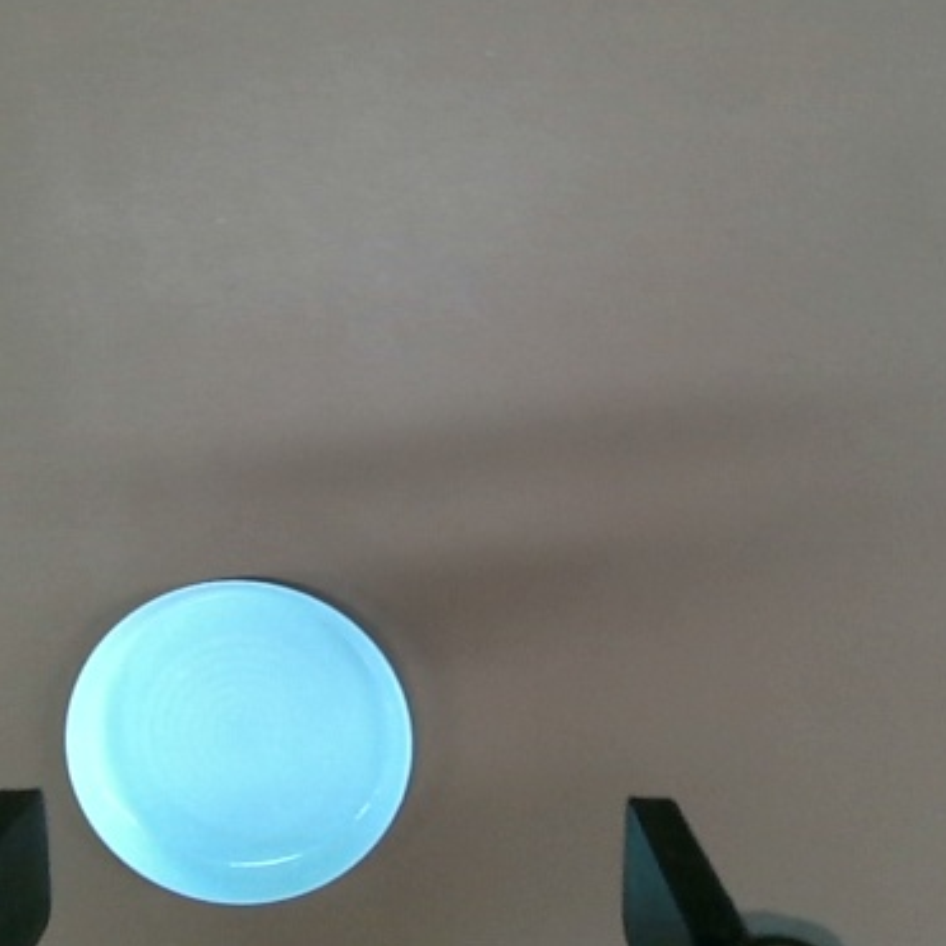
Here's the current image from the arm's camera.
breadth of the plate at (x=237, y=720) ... 18.5 cm
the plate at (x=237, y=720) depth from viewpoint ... 53.8 cm
